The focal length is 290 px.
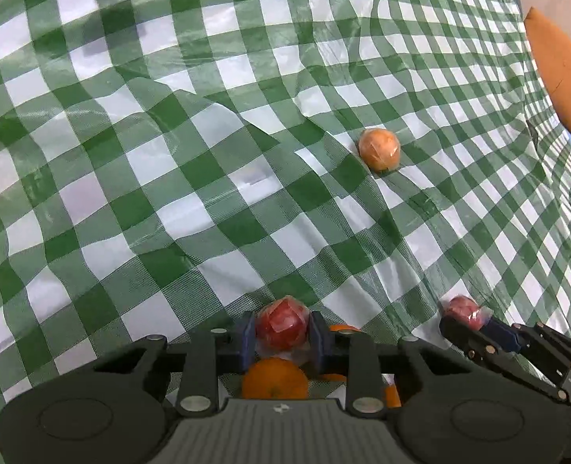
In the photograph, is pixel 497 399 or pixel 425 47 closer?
pixel 497 399

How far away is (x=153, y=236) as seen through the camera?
0.183 metres

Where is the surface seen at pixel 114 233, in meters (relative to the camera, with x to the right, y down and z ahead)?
(-0.117, 0.000, 0.177)

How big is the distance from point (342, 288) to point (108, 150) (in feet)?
0.650

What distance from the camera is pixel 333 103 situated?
0.277m

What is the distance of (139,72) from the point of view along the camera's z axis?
19.8cm

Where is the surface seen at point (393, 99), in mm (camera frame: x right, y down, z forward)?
(126, -156, 302)

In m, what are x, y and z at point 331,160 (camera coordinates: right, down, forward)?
(0.039, -0.061, 0.240)

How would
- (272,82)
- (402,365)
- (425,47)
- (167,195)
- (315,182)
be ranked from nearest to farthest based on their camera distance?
(402,365) → (167,195) → (315,182) → (272,82) → (425,47)

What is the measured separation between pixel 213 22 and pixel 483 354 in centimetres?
33.6

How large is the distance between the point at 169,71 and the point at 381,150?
0.198m

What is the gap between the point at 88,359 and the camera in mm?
136

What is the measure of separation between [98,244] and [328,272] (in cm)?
15.8

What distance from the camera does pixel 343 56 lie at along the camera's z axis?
28.7 cm

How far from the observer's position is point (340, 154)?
0.800 ft

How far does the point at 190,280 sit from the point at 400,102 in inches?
11.68

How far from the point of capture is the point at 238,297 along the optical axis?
17.4 centimetres

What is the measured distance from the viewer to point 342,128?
0.264 metres

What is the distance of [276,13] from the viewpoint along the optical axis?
23.8cm

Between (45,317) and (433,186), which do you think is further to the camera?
(433,186)

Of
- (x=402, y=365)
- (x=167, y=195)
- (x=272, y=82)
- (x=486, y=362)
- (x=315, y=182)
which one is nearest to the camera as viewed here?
(x=402, y=365)

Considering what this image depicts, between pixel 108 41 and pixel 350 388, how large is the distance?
0.277 metres

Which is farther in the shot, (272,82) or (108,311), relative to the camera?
(272,82)
